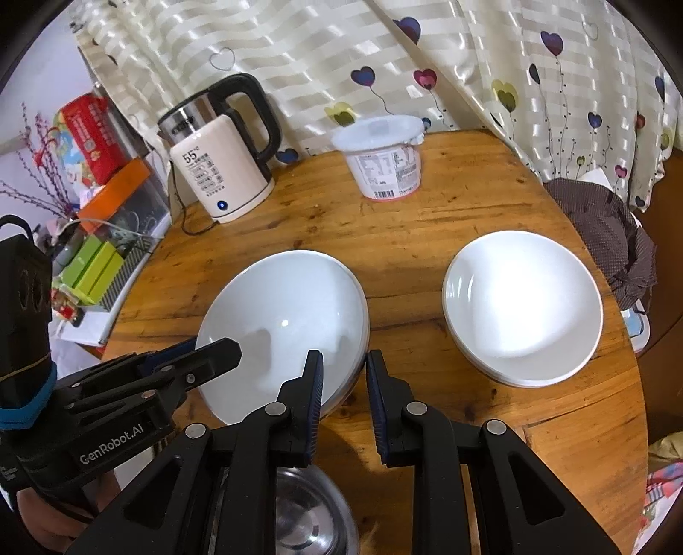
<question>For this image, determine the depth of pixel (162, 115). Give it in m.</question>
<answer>0.406 metres.</answer>
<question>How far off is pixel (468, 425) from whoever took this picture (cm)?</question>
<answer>7.2 centimetres.</answer>
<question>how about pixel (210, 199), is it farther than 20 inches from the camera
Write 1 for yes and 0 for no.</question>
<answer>0</answer>
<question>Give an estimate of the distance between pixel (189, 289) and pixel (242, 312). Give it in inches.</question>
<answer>9.4 inches.</answer>
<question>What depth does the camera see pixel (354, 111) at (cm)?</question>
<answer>45.9 centimetres.</answer>
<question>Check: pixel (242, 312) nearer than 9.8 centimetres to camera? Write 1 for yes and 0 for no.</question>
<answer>0</answer>
